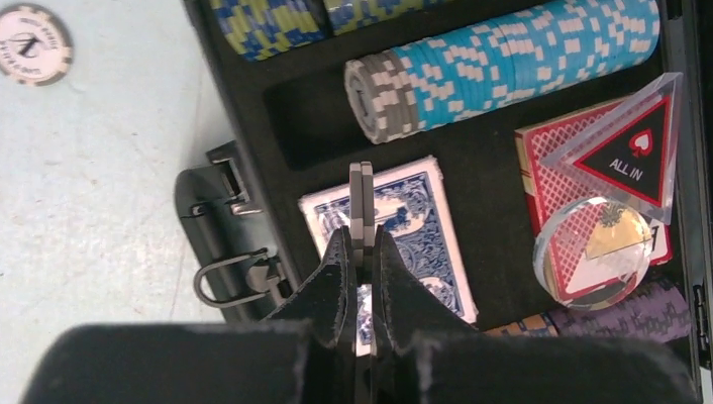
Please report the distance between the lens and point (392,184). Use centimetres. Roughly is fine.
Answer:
20 centimetres
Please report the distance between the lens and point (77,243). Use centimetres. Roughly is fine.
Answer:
26 centimetres
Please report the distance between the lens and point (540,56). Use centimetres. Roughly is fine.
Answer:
18 centimetres
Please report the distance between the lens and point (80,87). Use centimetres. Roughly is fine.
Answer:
24 centimetres
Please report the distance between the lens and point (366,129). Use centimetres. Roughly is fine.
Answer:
21 centimetres
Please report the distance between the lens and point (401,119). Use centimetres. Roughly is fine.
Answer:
19 centimetres
